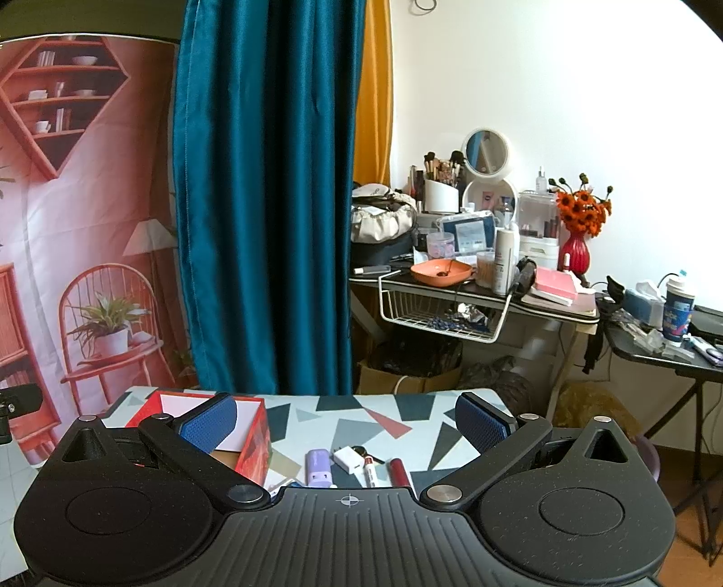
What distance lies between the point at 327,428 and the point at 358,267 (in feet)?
1.58

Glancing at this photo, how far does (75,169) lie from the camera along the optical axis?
780 millimetres

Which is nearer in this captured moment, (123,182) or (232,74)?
(232,74)

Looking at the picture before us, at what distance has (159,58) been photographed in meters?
0.91

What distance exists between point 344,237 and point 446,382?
0.67 m

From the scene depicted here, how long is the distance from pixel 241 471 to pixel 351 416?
1.176 feet

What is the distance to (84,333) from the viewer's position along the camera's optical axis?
93.7 centimetres

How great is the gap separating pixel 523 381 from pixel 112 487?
144.8 centimetres

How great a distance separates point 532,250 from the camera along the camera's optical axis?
3.268 ft

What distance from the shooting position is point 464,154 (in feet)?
3.58

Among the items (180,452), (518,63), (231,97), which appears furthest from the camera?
(518,63)

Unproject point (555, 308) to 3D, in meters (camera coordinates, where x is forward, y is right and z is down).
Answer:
(0.651, 0.472, -0.015)

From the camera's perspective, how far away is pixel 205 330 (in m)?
0.77

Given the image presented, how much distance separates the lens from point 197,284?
71.9 cm

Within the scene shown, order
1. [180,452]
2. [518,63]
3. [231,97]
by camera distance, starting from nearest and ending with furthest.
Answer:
1. [180,452]
2. [231,97]
3. [518,63]

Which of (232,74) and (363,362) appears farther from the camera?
(363,362)

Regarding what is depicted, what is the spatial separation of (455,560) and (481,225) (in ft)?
3.56

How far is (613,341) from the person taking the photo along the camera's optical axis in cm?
57.1

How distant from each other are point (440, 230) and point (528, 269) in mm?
309

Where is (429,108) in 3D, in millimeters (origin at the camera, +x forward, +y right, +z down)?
(1114, 335, -812)

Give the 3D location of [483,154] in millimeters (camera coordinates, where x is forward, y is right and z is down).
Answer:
(1065, 512, -592)

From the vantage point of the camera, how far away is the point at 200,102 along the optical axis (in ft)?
2.01

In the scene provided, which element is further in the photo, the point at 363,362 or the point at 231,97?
the point at 363,362
